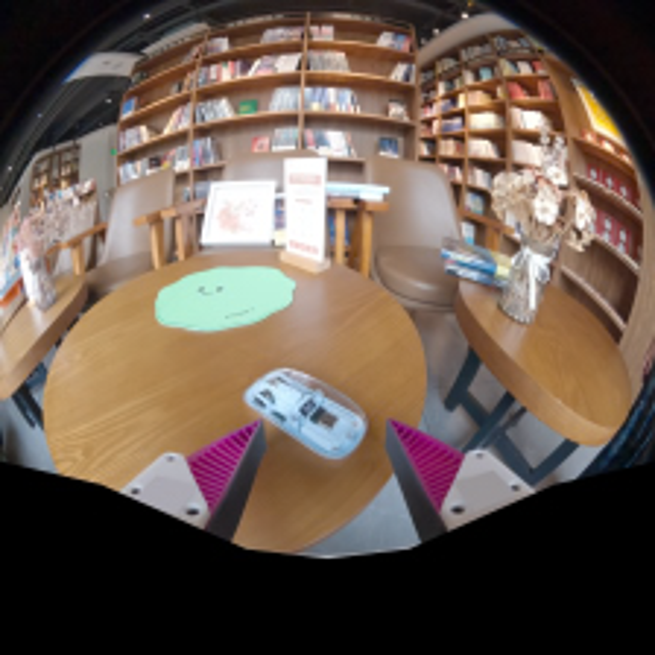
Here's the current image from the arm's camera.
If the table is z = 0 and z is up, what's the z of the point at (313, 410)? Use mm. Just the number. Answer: 17
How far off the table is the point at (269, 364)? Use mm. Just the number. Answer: 0
